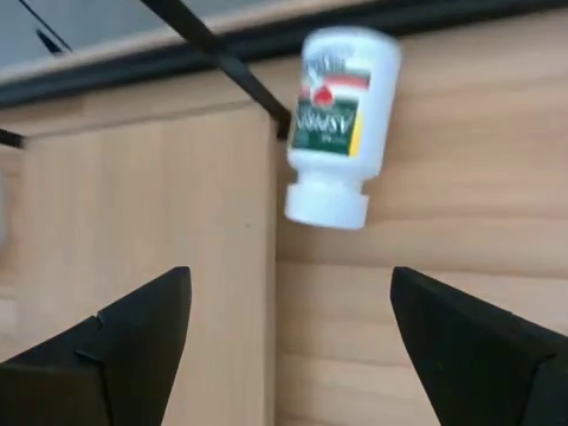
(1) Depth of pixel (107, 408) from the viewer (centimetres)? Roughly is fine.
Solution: 6 centimetres
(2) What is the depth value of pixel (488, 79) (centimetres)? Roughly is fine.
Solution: 21 centimetres
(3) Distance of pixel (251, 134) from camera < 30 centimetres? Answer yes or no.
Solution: Yes
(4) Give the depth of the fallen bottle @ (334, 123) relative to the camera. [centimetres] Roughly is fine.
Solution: 19 centimetres
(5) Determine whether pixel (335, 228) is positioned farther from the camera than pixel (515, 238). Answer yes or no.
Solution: Yes
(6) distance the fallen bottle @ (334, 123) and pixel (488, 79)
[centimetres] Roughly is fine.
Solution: 9 centimetres
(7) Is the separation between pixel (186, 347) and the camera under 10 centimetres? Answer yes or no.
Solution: No
